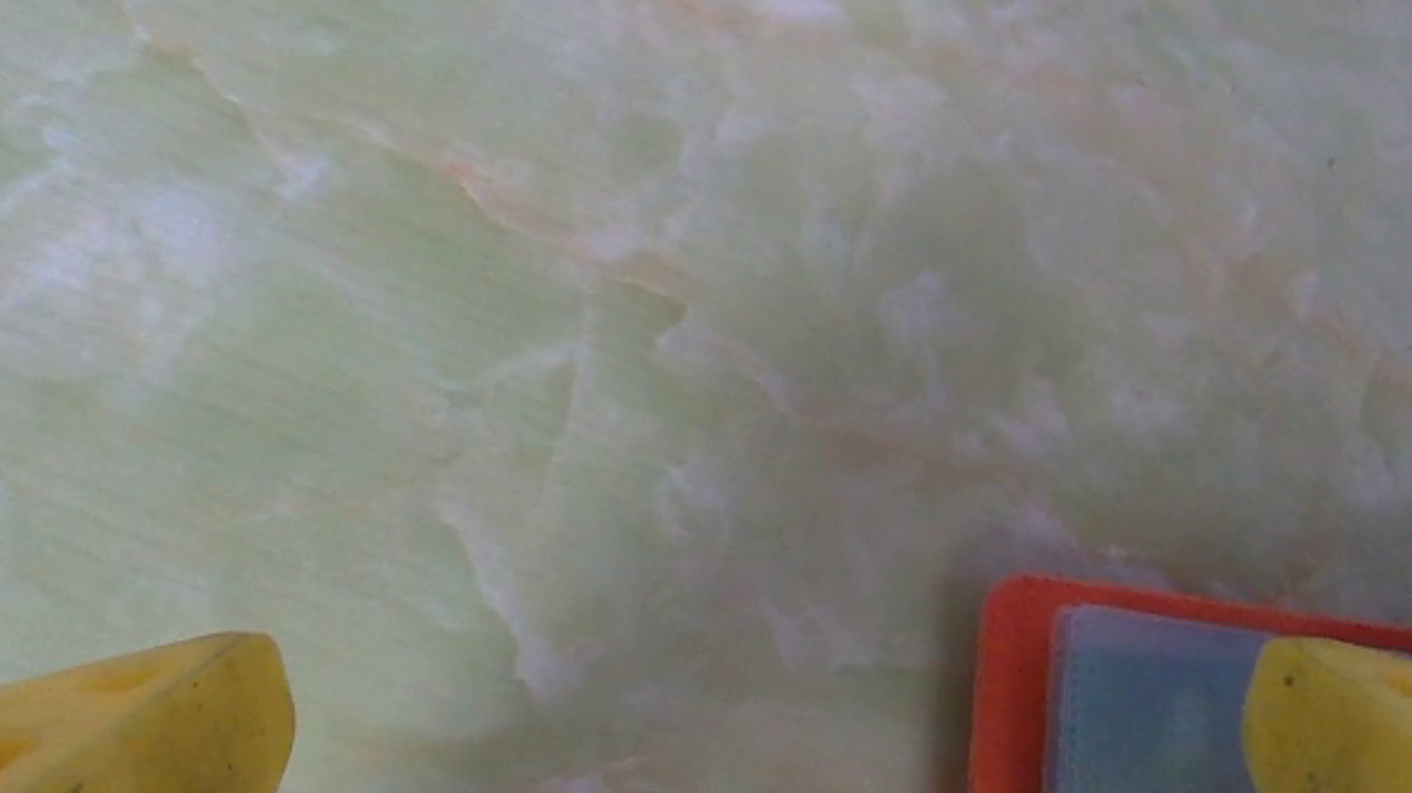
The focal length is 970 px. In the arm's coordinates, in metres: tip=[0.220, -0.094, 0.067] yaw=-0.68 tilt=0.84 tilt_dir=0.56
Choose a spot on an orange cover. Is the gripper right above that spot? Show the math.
Orange cover: pixel (1017, 615)
Spot straight below the gripper: (639, 613)
Offset right in the image ≈ 0.063 m
Offset up in the image ≈ 0.000 m
Image right, in the arm's axes = (cos(yaw), sin(yaw)) = (cos(-0.68), sin(-0.68)) = (0.778, -0.629)
Image up, in the arm's axes = (-sin(yaw), cos(yaw)) = (0.629, 0.778)
Move = offset right * image right + offset up * image up = 0.063 * (0.778, -0.629) + 0.000 * (0.629, 0.778) = (0.049, -0.040) m
Goal = tip + move = (0.220, -0.094) + (0.049, -0.040) = (0.269, -0.134) m
Distance to move = sqrt(0.049^2 + (-0.040)^2) = 0.063 m
Lined up (within 0.02 m)? 0.063 >= 0.02, so no
